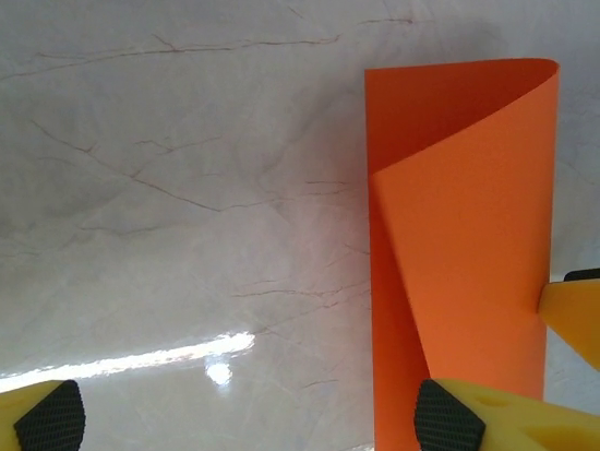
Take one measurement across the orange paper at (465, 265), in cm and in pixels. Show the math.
Actual span ≈ 7.4 cm
Opposite edges: (371, 268), (547, 264)
Span in pixels = √((547 − 371)² + (268 − 264)²) = 176 px
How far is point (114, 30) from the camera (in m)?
0.12
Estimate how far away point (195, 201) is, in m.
0.14
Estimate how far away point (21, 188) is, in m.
0.12
